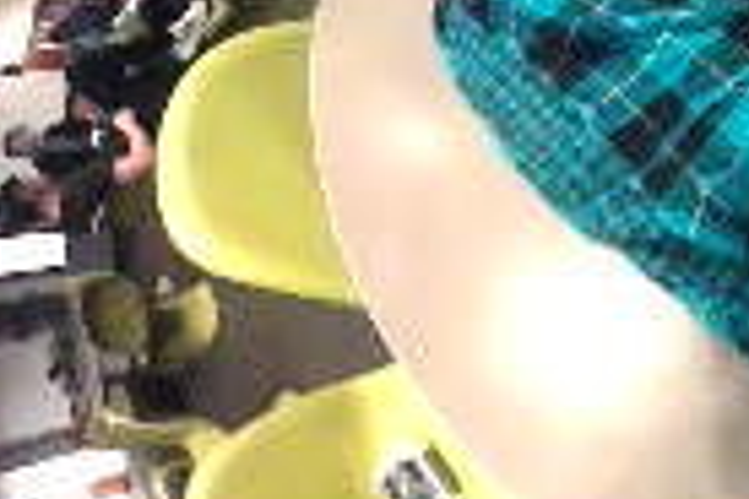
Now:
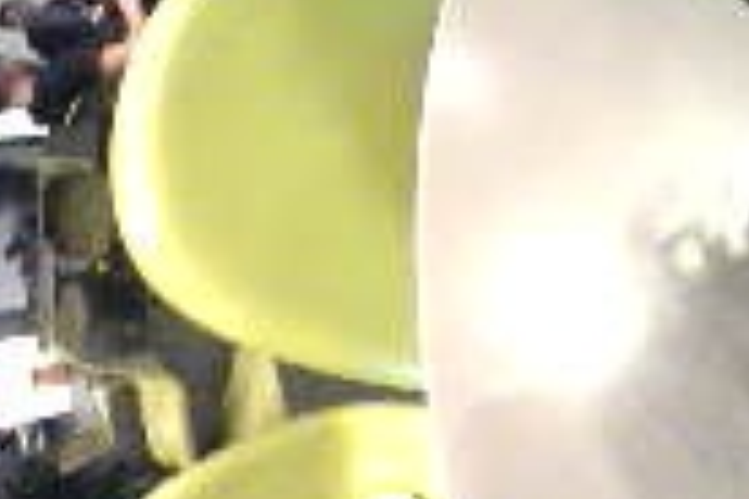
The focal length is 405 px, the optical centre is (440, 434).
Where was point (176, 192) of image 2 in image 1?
[201, 202]
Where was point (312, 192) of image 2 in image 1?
[281, 191]
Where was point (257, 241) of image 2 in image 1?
[253, 220]
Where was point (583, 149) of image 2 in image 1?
[368, 94]
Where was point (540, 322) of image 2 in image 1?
[368, 165]
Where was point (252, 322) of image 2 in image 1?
[255, 263]
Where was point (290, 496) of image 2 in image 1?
[318, 460]
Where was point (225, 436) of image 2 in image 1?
hidden
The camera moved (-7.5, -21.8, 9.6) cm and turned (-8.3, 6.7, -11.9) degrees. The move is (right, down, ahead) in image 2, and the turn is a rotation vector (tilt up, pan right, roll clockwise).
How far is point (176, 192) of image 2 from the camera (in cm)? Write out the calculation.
In image 1: (201, 202)
Lens distortion: too large to triangulate
Depth by eye ≈ 22.3 cm
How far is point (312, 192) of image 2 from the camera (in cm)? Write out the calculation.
In image 1: (281, 191)
Lens distortion: too large to triangulate
Depth by eye ≈ 27.3 cm
